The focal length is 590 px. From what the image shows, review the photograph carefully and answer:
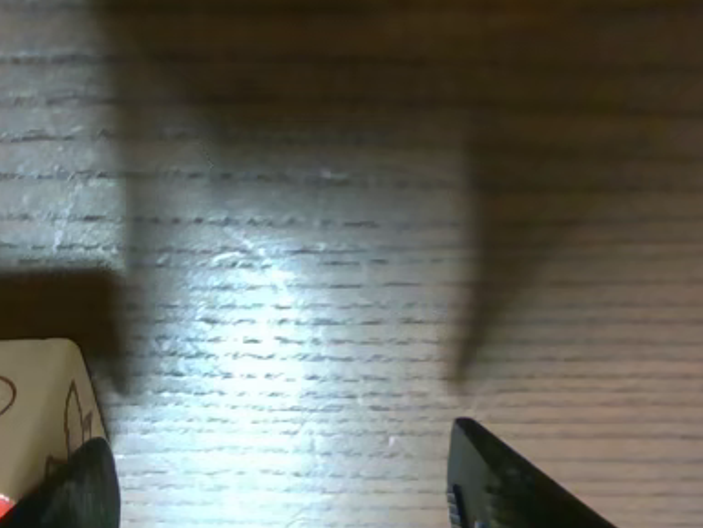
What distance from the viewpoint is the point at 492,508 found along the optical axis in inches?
3.16

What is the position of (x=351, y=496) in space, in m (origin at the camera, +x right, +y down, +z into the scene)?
(0.000, 0.046, 0.120)

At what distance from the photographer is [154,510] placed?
0.383 ft

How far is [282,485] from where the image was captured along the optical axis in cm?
11.6

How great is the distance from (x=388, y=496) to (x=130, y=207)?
7.7 cm

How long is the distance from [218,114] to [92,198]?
0.073 ft

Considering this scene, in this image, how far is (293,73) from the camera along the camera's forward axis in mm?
75

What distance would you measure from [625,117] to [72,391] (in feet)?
0.292

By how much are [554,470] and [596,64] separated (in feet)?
0.256

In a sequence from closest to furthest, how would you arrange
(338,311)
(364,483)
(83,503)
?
(83,503) < (338,311) < (364,483)

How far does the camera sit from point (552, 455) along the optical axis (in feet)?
0.390

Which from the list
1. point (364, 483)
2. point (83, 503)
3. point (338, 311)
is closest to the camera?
point (83, 503)

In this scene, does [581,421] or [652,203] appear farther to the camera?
[581,421]

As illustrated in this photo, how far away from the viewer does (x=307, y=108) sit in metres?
0.078

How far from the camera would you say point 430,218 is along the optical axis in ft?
0.290

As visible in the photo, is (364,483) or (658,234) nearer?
(658,234)

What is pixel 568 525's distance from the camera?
0.216 ft

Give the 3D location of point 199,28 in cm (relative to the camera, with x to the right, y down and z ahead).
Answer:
(-1.9, -2.9, 7.1)

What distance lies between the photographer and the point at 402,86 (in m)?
0.078

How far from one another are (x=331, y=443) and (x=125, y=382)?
0.040 m

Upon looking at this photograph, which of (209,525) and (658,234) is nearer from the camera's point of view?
(658,234)

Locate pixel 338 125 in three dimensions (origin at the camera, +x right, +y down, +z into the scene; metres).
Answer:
(-0.002, -0.018, 0.079)

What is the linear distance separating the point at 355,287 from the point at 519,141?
31 mm
